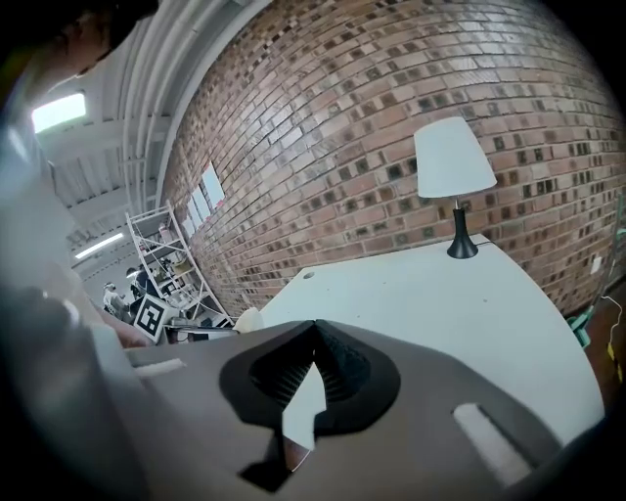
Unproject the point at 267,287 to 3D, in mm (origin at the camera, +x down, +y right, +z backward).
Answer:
(292, -361, -1073)

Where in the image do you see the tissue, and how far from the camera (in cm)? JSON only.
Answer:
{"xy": [245, 320], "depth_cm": 25.1}

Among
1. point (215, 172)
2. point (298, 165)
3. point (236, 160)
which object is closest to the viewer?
point (298, 165)

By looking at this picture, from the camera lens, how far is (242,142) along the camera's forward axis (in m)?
0.661

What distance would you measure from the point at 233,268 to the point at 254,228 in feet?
1.958

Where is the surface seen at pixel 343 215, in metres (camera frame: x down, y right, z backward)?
(-0.136, 0.118, -0.593)

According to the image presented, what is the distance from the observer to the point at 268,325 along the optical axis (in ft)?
1.419

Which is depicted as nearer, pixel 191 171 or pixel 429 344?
pixel 429 344

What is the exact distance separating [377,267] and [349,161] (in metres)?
0.401

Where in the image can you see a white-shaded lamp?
(454,165)

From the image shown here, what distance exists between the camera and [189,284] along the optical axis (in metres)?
1.856

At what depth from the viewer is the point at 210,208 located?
104.2 cm

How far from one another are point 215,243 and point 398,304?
4.750 feet

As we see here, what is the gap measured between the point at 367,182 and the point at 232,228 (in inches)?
37.10

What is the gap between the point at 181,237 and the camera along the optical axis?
1.619 meters

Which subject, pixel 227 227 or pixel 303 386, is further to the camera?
pixel 227 227

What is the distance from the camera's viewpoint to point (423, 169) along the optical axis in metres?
0.300

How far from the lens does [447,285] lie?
277mm

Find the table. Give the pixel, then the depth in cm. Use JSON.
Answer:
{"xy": [430, 293], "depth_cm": 28.5}

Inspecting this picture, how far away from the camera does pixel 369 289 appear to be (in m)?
0.411
